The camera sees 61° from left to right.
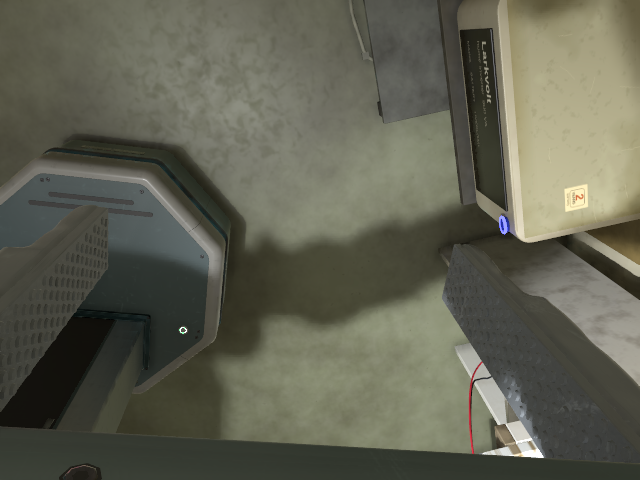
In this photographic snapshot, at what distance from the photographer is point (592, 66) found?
0.81 metres

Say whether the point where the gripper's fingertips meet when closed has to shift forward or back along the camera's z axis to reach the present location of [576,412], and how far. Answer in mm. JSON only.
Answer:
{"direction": "back", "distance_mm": 85}

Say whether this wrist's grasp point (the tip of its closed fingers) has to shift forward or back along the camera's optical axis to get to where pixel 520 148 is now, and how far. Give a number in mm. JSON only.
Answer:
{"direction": "forward", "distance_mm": 641}

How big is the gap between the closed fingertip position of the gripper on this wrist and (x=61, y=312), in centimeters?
8.0

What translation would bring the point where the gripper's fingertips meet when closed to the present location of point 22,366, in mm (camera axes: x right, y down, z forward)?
(-59, 25, -75)

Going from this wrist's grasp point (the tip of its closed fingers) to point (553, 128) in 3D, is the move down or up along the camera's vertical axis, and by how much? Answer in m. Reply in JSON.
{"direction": "up", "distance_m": 0.178}

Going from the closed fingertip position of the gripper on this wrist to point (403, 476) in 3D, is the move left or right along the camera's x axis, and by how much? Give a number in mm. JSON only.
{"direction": "right", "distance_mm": 25}

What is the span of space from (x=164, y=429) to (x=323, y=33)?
3.984 feet

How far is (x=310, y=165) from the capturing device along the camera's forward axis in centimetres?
140.2

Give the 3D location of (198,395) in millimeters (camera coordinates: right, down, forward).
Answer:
(-359, 459, 1612)

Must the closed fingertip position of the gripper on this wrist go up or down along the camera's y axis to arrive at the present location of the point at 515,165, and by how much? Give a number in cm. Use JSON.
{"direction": "up", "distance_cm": 12.3}

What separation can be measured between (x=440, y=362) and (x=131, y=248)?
3.160 feet

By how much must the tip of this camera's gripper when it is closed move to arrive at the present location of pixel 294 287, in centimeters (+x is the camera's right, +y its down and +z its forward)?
(-5.7, 12.6, 130.9)

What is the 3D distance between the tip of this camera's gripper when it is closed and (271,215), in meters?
1.24

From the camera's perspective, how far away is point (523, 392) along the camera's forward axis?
0.486 feet

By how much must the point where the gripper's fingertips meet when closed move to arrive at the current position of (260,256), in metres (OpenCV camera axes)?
(-0.147, 0.039, 1.269)

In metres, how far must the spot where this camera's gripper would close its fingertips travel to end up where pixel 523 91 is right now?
0.73

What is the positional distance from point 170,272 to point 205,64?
503 mm

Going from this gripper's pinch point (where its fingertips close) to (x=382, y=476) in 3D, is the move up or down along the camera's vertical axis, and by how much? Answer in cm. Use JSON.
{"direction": "down", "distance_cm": 2.6}

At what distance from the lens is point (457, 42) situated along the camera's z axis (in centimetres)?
97.5
